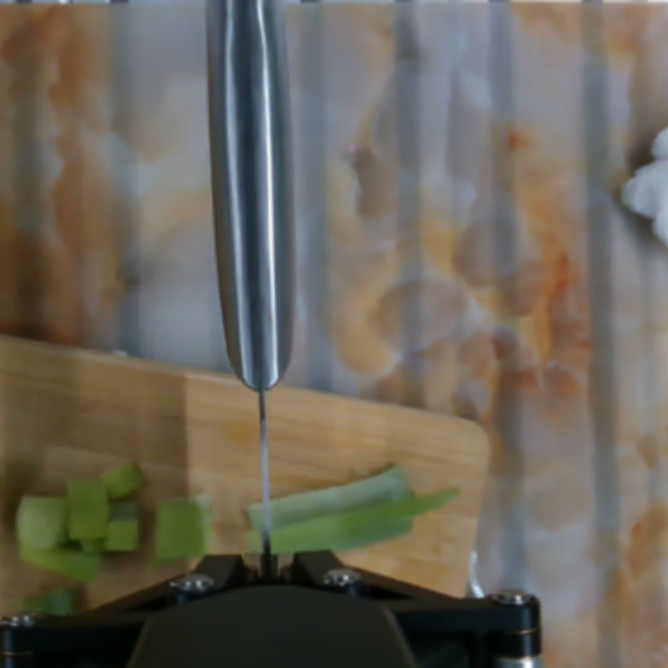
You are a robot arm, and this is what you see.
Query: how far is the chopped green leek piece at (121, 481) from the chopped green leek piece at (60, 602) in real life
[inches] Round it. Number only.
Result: 2
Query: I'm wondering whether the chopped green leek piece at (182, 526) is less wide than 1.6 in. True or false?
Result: true
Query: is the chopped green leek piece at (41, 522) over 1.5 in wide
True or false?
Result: false
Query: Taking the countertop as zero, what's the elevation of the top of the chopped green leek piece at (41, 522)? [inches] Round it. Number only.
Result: 1
